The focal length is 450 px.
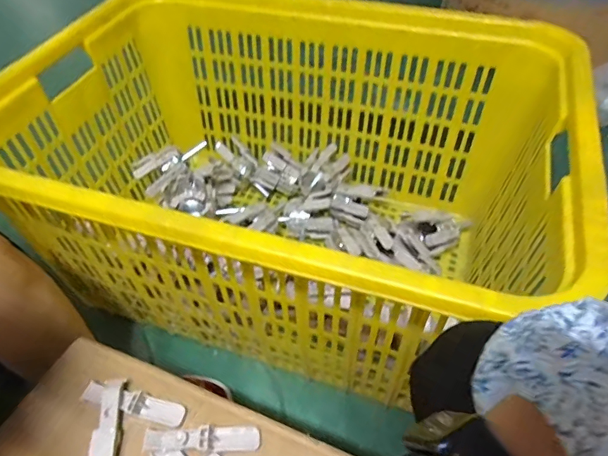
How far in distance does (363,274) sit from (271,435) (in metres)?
0.166

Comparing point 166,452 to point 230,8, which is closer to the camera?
point 166,452

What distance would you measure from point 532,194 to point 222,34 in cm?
65.8

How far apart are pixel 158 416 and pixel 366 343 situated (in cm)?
26.9

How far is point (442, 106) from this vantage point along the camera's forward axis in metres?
0.874

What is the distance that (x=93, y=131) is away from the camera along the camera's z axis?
849 mm

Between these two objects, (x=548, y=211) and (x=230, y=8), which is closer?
(x=548, y=211)

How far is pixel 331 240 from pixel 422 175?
9.88 inches

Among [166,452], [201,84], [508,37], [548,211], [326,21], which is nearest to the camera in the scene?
[166,452]

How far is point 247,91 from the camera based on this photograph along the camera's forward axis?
39.14 inches

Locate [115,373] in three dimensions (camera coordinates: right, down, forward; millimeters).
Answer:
(-189, 146, 440)

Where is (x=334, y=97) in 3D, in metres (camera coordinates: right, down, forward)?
(0.062, -0.269, 0.943)

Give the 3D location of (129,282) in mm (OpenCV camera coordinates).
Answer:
(-265, 83, 671)

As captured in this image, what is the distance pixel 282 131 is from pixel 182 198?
29.8 cm

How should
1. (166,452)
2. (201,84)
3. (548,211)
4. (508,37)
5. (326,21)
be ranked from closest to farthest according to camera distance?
(166,452), (548,211), (508,37), (326,21), (201,84)

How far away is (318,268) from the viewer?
0.422 metres

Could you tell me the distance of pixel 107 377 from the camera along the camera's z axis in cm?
43.8

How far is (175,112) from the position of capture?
1.054m

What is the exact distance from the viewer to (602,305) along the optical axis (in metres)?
0.334

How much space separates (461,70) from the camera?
2.702 feet

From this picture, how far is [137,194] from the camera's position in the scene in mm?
978

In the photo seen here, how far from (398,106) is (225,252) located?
597mm
